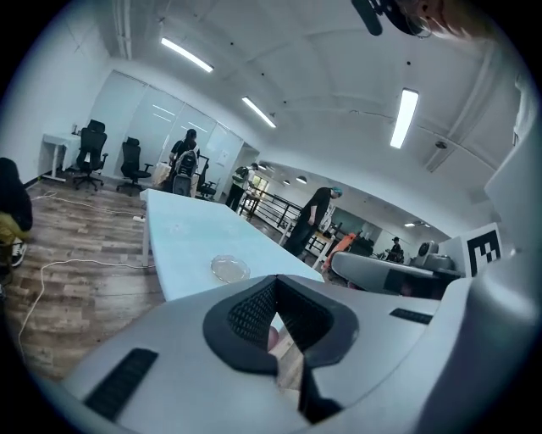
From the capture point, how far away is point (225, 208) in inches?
49.12

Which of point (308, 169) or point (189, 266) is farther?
point (308, 169)

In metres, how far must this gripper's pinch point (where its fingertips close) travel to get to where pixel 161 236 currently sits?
0.589

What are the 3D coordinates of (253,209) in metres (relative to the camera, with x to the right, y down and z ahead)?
(-0.635, -0.190, 4.335)

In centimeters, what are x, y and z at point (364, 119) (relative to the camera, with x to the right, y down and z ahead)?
(233.6, -241.9, 237.2)

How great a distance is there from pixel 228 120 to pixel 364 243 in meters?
5.154

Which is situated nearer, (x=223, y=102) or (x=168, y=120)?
(x=168, y=120)

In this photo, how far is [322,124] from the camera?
3.314 metres

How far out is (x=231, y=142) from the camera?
377.4 centimetres

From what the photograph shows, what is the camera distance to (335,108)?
2.416 meters

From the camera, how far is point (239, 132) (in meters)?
3.777

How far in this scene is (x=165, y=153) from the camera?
8.229 feet

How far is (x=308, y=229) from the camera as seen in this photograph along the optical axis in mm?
2280

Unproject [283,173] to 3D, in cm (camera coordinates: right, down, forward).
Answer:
(50.0, -190.5, 562.6)

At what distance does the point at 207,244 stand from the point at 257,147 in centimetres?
488.2

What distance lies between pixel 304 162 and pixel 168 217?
398.9 centimetres

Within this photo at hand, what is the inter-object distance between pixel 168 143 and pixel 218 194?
2.178m

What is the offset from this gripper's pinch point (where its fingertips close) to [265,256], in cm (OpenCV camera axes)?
(-4.7, 18.6, 61.4)

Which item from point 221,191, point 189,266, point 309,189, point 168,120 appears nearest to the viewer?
point 189,266

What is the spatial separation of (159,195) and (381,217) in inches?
239.98

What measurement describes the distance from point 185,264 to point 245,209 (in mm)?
4301

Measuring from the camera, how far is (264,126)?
4.308 meters

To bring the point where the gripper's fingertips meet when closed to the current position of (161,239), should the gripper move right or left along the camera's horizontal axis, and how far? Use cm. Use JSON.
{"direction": "left", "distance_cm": 47.0}

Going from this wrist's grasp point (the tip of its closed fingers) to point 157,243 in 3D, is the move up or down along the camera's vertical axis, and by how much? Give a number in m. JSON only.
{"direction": "down", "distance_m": 0.059}

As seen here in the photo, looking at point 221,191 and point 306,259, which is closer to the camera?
point 306,259

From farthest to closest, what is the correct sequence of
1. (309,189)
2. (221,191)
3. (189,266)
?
(309,189)
(221,191)
(189,266)

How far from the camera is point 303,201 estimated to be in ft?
16.641
